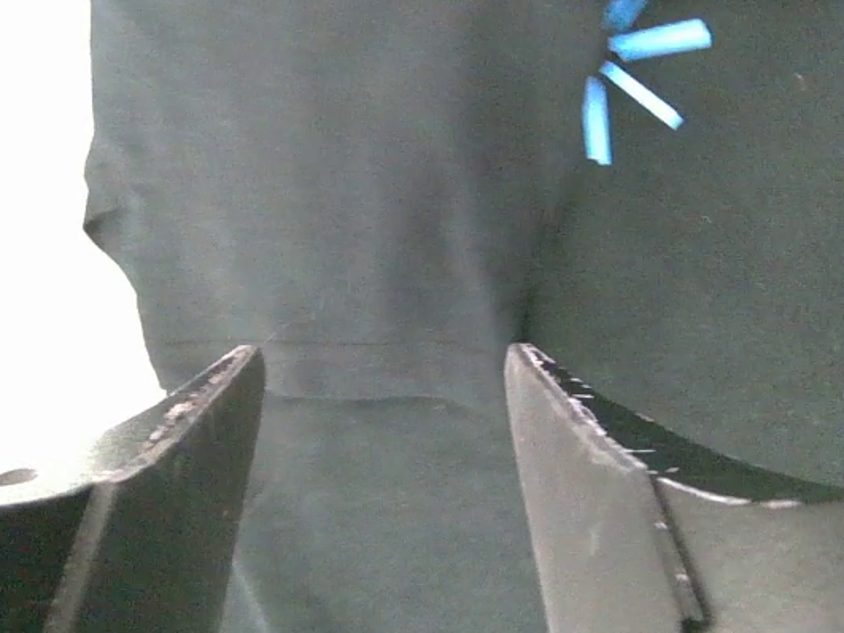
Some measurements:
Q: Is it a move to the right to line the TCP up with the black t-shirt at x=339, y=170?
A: Nope
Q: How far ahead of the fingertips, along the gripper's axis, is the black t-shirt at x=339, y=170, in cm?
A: 7.7 centimeters
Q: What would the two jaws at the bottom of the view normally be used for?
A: Gripping and picking things up
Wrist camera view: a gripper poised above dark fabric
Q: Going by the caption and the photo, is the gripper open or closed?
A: Open
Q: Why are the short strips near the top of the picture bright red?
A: They aren't red; they're blue.
